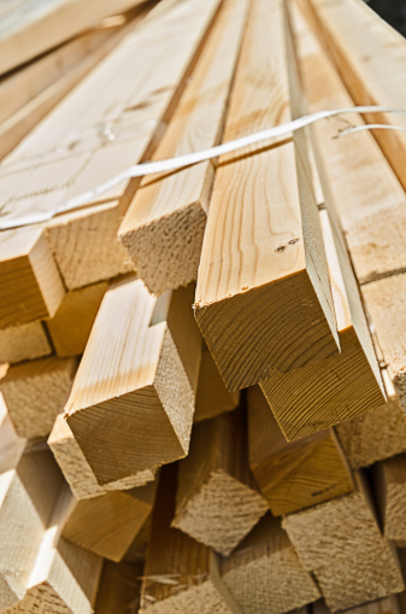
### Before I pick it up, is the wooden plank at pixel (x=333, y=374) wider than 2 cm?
Yes

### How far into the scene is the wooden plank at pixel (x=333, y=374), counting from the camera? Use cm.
45.5

